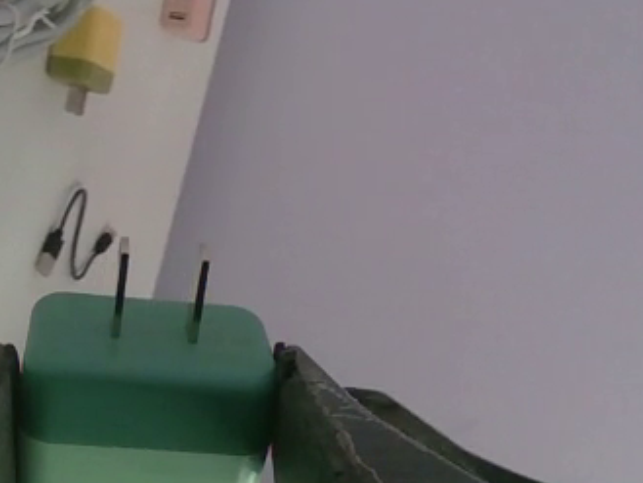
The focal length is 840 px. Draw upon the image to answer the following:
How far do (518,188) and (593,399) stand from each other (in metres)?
0.195

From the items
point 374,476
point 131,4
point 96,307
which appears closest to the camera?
point 374,476

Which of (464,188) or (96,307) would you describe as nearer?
(96,307)

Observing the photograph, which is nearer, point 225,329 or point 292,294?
point 225,329

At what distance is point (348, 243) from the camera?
2.661 feet

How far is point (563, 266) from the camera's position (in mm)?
792

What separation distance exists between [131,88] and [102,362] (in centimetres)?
50.0

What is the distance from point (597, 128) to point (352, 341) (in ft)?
0.933

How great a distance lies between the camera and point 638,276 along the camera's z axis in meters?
0.786

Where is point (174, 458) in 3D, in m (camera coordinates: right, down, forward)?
(-0.023, 0.034, 0.130)

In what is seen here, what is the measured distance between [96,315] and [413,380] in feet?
2.236

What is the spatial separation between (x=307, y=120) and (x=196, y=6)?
0.223m

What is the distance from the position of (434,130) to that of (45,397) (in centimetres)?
71.5

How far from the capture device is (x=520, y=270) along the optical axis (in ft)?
2.607

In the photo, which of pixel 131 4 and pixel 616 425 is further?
pixel 616 425

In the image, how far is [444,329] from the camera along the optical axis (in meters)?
0.798

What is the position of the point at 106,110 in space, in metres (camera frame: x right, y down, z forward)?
(-0.148, -0.090, 0.562)

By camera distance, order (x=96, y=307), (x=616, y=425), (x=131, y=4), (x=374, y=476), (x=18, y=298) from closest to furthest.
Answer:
(x=374, y=476) < (x=96, y=307) < (x=18, y=298) < (x=131, y=4) < (x=616, y=425)

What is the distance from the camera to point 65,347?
0.416 feet

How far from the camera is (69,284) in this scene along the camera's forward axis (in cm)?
56.5

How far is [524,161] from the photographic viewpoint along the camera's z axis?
0.802 meters

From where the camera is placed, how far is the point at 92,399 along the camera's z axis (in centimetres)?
12.3

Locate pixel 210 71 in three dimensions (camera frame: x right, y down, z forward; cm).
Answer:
(-10.5, -15.7, 77.6)
